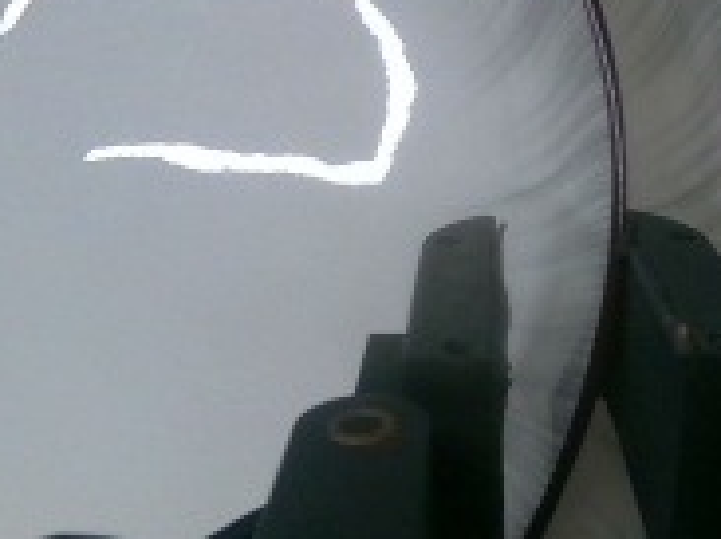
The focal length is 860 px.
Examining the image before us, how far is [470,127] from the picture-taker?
5.55 inches

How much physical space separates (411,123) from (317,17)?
3.3 centimetres

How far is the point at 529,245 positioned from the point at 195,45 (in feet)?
0.307

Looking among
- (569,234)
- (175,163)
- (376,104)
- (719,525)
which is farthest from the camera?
(175,163)

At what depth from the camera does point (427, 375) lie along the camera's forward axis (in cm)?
7.2

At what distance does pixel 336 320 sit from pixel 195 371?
3.5 centimetres

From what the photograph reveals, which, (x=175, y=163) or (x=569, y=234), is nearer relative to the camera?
(x=569, y=234)

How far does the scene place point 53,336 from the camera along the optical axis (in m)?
0.192

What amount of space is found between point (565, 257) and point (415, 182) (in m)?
0.042

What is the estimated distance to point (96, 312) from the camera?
0.616 feet

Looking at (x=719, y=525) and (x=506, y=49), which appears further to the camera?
(x=506, y=49)

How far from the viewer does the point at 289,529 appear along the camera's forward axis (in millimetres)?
59

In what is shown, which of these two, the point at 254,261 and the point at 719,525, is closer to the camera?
the point at 719,525

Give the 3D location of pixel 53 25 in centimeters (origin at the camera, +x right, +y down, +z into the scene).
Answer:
(-6.7, -5.4, 19.6)

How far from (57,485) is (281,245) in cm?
6.8

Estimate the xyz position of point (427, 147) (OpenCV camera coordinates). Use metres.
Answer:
(0.012, -0.022, 0.150)

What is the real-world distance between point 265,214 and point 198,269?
0.061 feet

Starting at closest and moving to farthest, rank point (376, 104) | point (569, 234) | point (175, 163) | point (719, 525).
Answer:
point (719, 525), point (569, 234), point (376, 104), point (175, 163)

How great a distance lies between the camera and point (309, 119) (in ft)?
0.550

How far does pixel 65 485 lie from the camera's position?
183mm

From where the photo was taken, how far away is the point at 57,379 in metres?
0.190

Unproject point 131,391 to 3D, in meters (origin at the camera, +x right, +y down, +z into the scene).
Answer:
(-0.045, 0.024, 0.181)

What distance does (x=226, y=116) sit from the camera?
6.97 inches
